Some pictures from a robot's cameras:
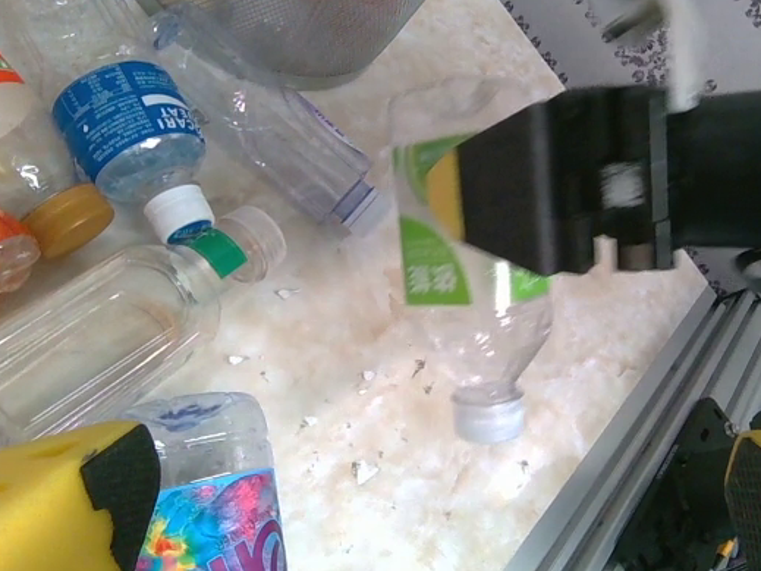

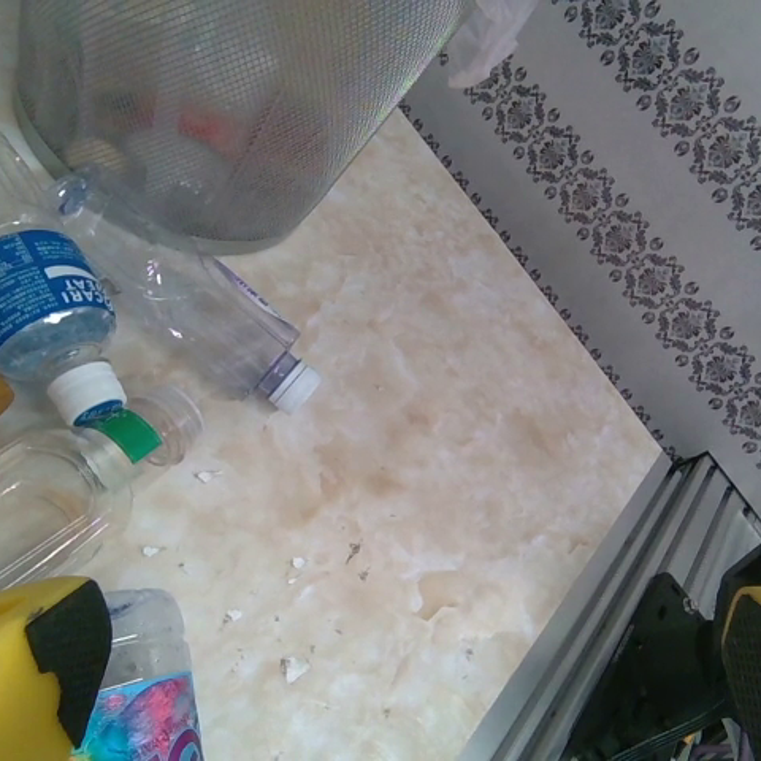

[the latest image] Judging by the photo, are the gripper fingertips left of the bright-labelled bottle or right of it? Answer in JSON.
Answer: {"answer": "right"}
